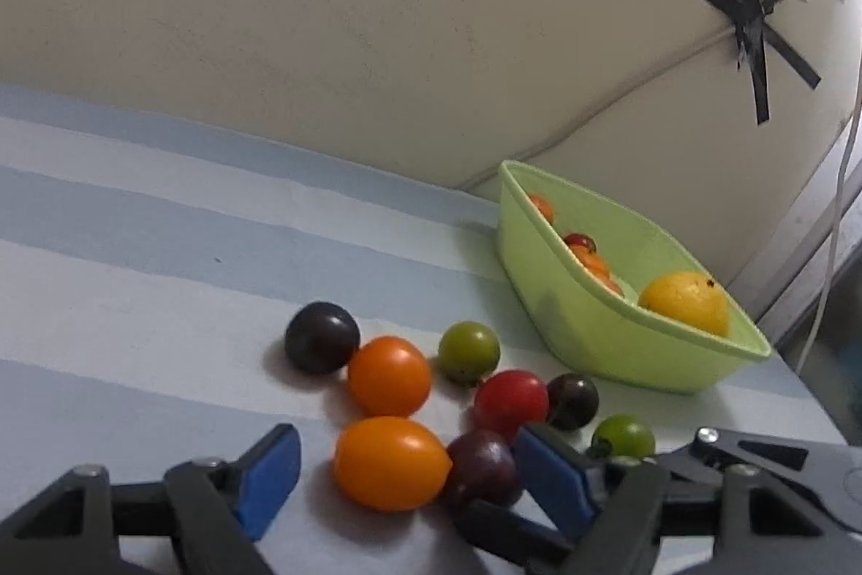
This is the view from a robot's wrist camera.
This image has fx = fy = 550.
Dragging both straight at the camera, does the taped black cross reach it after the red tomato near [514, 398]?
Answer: yes
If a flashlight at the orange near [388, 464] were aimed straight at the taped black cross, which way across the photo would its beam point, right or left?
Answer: right
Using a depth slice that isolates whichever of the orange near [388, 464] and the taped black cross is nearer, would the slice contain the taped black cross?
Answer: no
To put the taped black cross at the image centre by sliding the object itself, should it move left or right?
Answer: left
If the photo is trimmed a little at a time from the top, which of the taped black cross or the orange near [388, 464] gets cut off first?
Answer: the taped black cross
